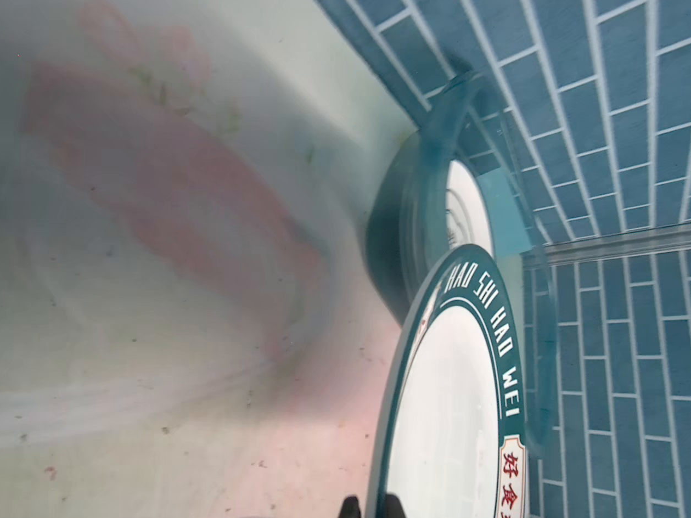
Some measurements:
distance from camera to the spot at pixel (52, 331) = 15.0 cm.
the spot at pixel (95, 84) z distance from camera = 18.0 cm.
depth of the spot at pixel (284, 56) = 27.5 cm.
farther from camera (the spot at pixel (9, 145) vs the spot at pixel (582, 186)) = The spot at pixel (582, 186).
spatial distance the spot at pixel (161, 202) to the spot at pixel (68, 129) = 4.2 cm.
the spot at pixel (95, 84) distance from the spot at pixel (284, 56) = 13.0 cm.
